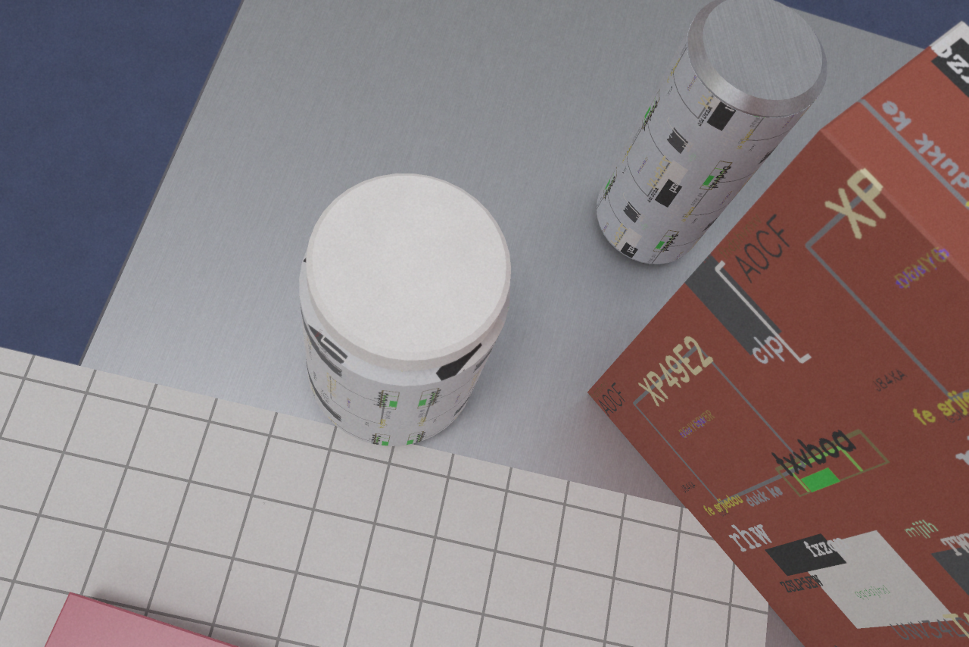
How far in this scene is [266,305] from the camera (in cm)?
40.6

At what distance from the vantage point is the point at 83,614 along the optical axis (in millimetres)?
324

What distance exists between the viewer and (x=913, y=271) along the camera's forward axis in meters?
0.216

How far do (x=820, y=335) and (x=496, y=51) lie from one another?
0.274m

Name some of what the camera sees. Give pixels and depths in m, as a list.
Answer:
- can (710, 126): 0.335 m

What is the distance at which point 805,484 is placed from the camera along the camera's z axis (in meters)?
0.310

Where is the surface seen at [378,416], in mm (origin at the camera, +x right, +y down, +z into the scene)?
(-40, 35, 342)

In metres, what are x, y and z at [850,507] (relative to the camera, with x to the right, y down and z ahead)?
(0.119, 0.060, 0.297)

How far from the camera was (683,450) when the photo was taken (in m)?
0.370

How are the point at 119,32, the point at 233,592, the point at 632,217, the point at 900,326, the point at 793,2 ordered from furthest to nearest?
the point at 793,2
the point at 119,32
the point at 632,217
the point at 233,592
the point at 900,326

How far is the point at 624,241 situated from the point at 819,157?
0.210m

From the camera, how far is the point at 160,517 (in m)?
0.366

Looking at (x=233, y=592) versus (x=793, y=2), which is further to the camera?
(x=793, y=2)

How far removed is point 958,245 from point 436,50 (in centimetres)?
31.7

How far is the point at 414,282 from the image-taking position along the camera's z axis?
0.969 ft

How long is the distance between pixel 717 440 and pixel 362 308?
0.474ft

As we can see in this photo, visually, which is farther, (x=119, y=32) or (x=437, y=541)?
(x=119, y=32)

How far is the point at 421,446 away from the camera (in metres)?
0.392
